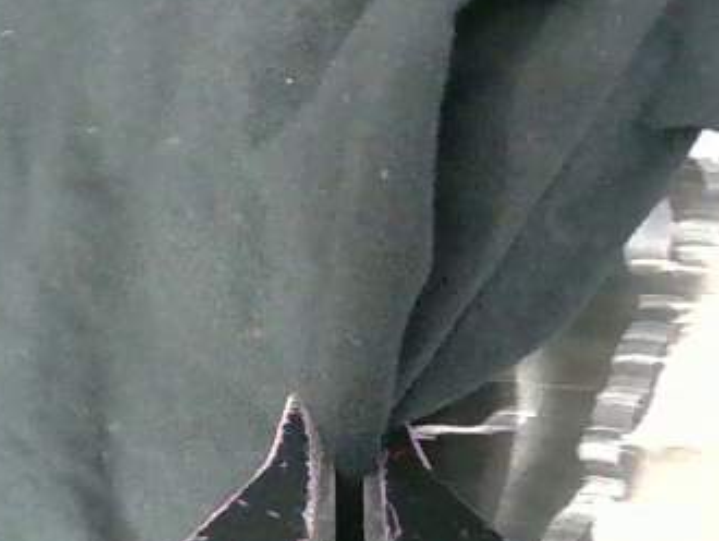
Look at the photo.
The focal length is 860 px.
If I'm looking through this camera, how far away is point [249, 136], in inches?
Roughly 6.7 inches.
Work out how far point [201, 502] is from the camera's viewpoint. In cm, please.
Roughly 18.3 centimetres.
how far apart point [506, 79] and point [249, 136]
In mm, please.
Roughly 52 millimetres.
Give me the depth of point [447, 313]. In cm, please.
Roughly 14.4 centimetres.
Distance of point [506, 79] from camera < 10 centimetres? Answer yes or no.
No.
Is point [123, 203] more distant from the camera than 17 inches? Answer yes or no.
No.
